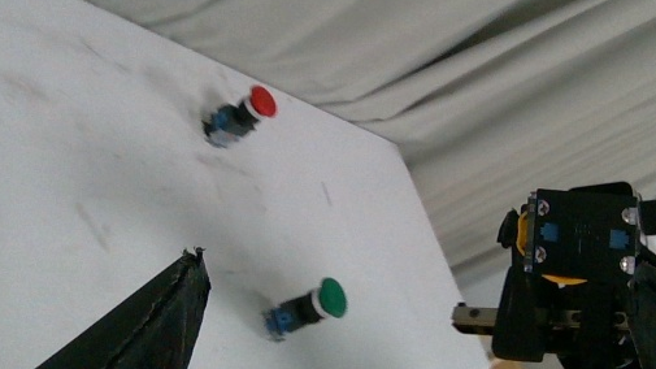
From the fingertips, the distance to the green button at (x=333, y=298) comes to 15.5 in.
